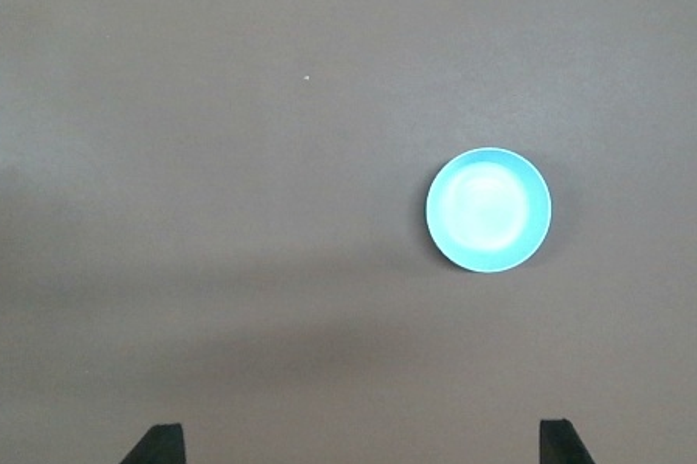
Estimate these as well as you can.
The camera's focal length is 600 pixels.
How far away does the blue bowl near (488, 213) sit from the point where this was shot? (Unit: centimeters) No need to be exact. 62 centimeters.
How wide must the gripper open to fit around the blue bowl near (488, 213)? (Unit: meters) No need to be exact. 0.13 meters.
